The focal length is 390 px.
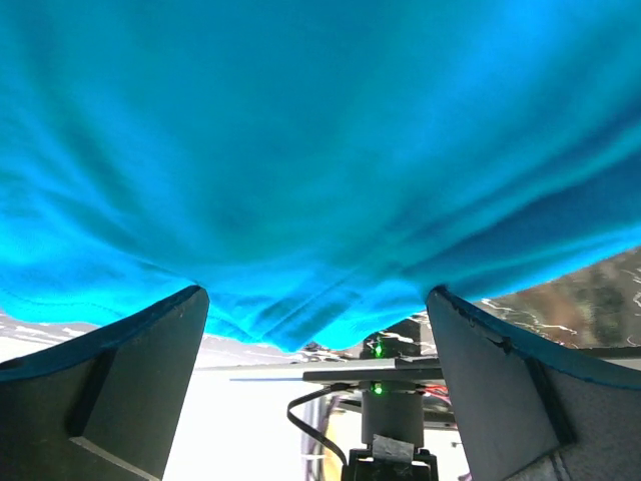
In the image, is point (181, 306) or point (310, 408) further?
point (310, 408)

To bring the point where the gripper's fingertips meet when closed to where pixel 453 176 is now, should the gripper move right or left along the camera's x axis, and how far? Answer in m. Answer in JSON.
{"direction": "right", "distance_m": 0.037}

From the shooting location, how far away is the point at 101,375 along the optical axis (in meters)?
0.079

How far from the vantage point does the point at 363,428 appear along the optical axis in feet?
1.241

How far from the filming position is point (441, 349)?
0.445 ft

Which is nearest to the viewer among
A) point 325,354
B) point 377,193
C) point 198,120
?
point 198,120

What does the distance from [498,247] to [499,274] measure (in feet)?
0.040

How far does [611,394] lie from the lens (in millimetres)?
55

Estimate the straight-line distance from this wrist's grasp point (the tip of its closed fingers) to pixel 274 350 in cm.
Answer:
20.0

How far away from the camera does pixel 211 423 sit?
1.921 feet

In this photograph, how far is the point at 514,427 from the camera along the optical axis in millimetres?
83

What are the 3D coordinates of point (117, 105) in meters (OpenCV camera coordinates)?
(-0.044, -0.030, 0.084)

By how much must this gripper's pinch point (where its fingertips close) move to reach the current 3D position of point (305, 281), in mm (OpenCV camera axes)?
(-4, -5, 5)

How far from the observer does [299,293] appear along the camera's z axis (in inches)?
6.38

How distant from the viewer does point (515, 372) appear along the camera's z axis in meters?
0.083

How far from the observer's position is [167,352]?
11.2 cm

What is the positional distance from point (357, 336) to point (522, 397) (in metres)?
0.113

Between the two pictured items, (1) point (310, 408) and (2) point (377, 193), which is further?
(1) point (310, 408)

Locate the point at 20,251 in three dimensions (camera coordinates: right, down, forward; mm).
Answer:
(-105, 2, 134)

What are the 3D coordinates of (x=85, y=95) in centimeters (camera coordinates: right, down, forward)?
(-5.0, -3.1, 8.1)

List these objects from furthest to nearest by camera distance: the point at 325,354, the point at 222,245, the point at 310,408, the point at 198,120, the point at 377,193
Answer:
the point at 310,408 → the point at 325,354 → the point at 222,245 → the point at 377,193 → the point at 198,120

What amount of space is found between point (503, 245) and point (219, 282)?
0.102 m

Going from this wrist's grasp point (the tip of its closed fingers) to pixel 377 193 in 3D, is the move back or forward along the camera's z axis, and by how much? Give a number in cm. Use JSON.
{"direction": "back", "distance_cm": 3.8}

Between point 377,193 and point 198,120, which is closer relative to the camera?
point 198,120

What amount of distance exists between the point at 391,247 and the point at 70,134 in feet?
0.317

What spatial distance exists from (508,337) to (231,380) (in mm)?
570

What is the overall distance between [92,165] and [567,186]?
12.5 centimetres
